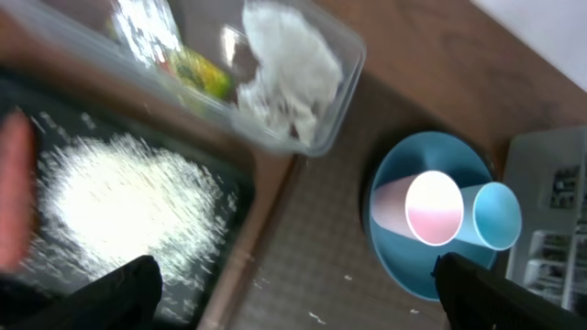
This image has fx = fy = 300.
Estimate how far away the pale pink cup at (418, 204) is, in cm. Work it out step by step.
Physical size: about 7.3 cm
Edge pixels: (407, 237), (431, 170)
Size in the image = sqrt((431 - 407)^2 + (237 - 170)^2) = 71 px
Distance = focal length * physical size / size in the image = 300 * 7.3 / 71 = 30.8 cm
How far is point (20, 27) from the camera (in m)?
0.28
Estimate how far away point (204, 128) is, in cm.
32.6
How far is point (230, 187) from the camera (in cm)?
32.6
